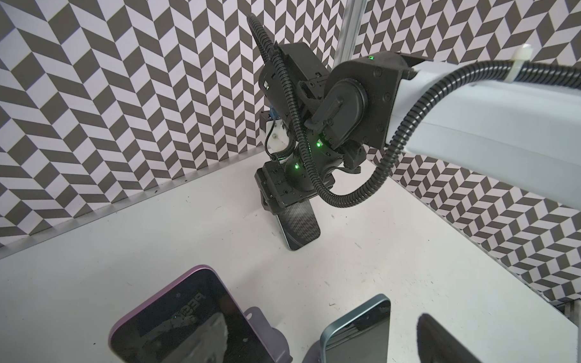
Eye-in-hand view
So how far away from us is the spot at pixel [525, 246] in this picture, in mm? 406 mm
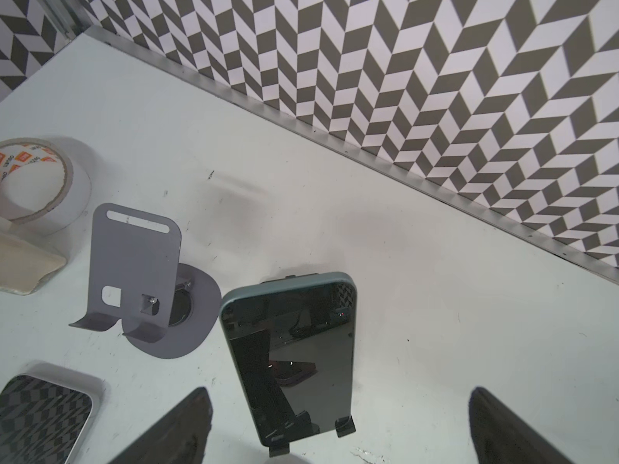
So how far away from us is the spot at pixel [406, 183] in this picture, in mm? 360 mm
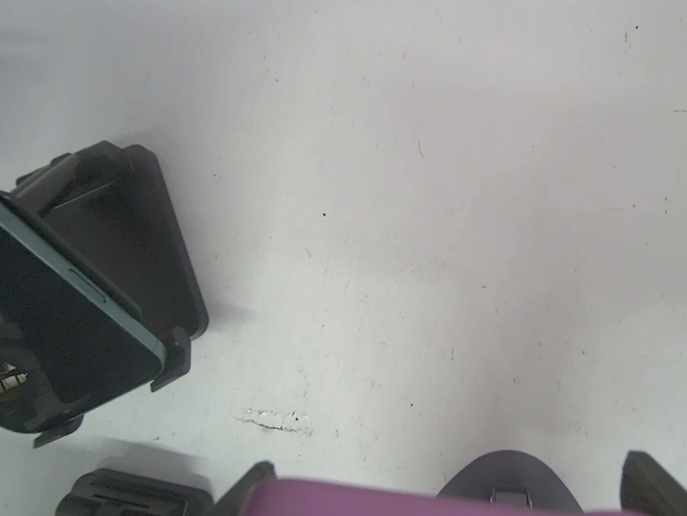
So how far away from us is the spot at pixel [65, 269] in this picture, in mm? 178 mm
